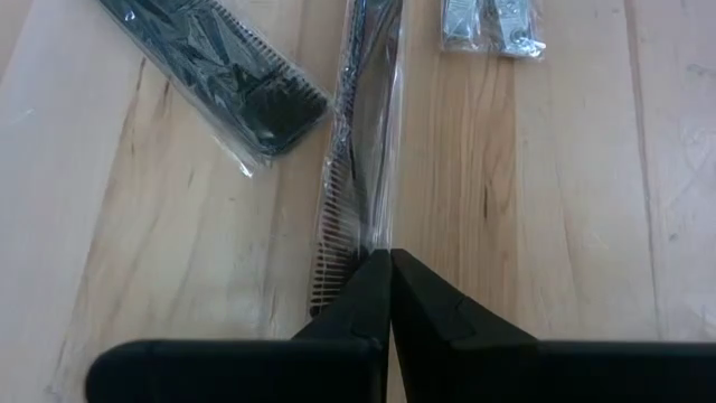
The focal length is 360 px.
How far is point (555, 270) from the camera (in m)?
0.103
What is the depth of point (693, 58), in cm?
12.0
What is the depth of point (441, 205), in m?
0.106
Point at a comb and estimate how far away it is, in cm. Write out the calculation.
Position in the image: (244, 85)
Endpoints: (180, 88), (245, 25)
Span in the image = √((245 - 180)² + (88 - 25)²) = 91 px
True span ≈ 2.9 cm
Distance from the camera = focal length × true span / span in the image = 360 × 2.9 / 91 = 11.5 cm
